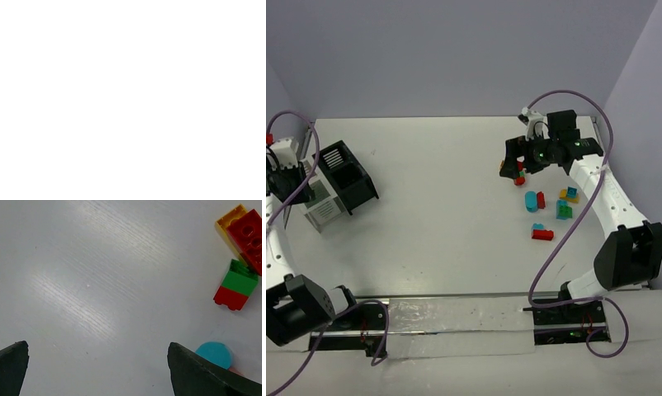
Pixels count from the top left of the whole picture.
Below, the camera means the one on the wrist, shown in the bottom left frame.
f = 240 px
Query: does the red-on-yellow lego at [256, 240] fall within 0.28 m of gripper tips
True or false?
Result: true
